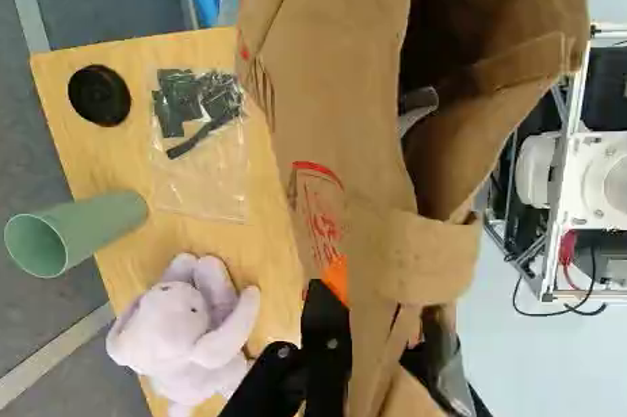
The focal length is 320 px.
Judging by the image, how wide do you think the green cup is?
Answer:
I'd say 8.4 centimeters.
